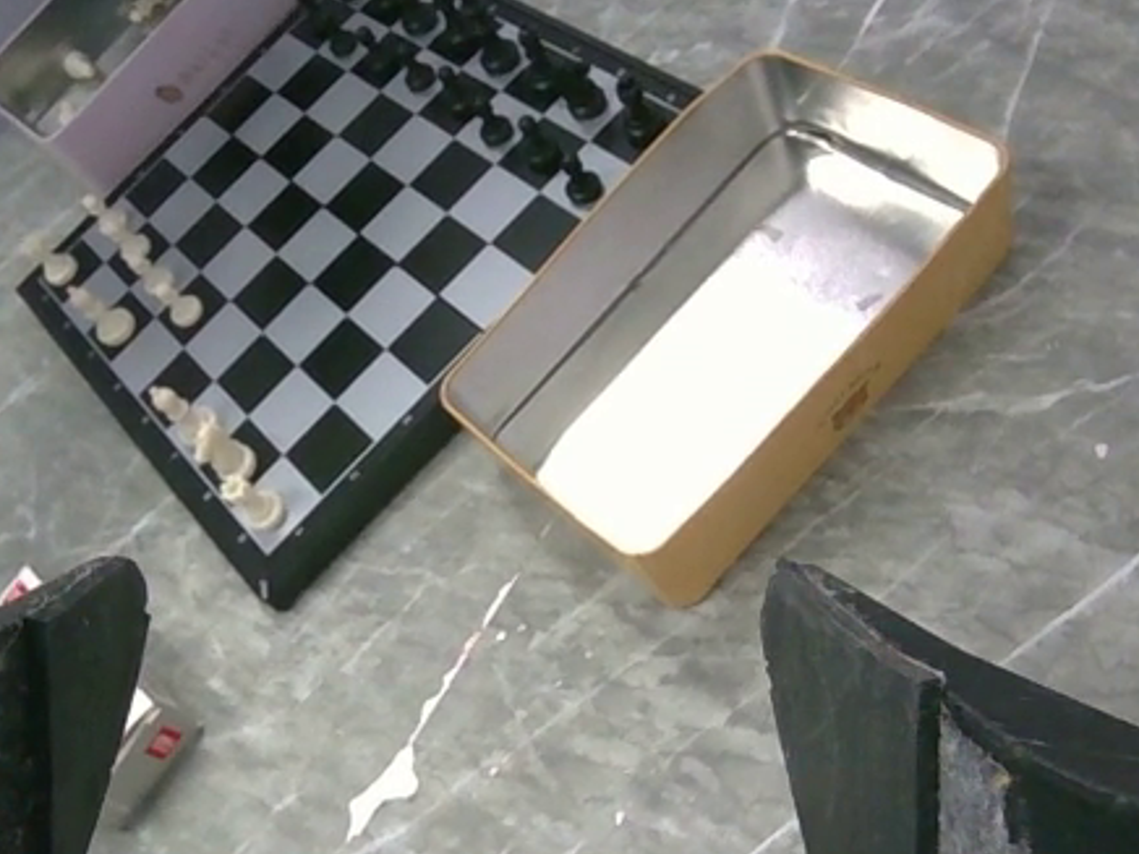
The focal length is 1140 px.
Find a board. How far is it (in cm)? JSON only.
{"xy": [353, 231], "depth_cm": 53.0}
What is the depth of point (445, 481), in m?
0.466
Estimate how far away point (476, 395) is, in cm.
43.5
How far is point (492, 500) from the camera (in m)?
0.453
